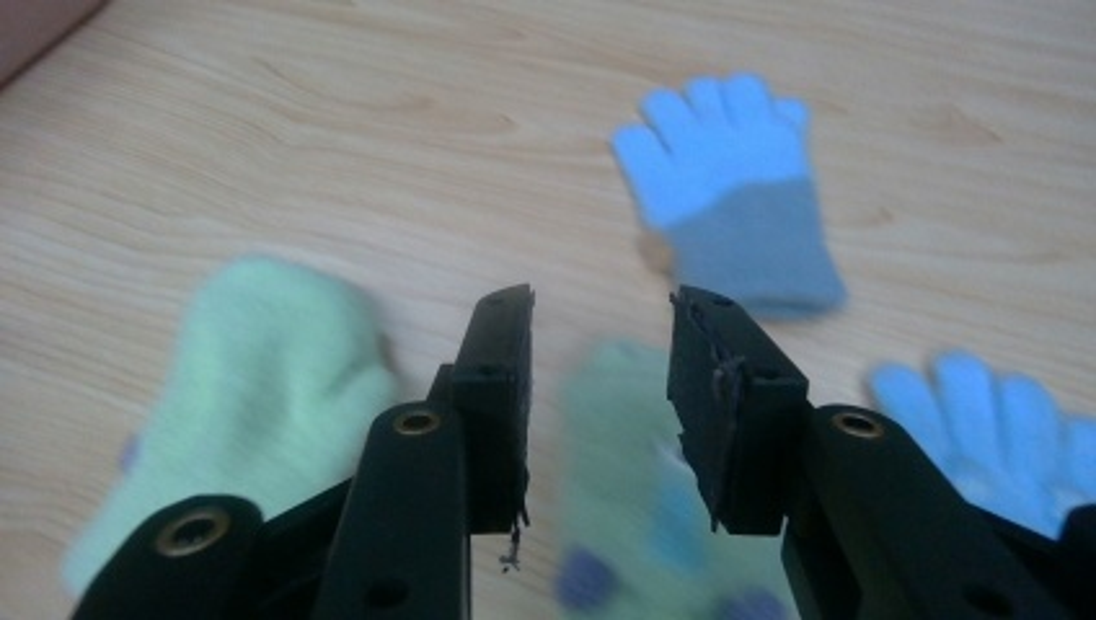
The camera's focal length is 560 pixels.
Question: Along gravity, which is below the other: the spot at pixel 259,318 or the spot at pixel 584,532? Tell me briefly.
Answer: The spot at pixel 584,532 is lower.

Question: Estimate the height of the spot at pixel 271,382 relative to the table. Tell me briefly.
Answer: Its height is 0.8 in.

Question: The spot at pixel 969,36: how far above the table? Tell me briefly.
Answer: It's 0.0 in up.

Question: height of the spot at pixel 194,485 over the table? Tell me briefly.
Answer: It's 0.7 in up.

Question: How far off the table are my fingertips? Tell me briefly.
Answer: The tips are 3.2 in up.

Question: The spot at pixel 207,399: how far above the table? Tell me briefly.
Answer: Its height is 0.7 in.

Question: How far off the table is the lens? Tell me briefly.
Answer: It's 7.2 in up.

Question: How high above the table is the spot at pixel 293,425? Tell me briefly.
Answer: It's 0.7 in up.

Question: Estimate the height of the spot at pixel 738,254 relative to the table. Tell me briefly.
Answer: Its height is 0.7 in.

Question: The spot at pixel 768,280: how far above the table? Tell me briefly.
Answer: It's 0.8 in up.

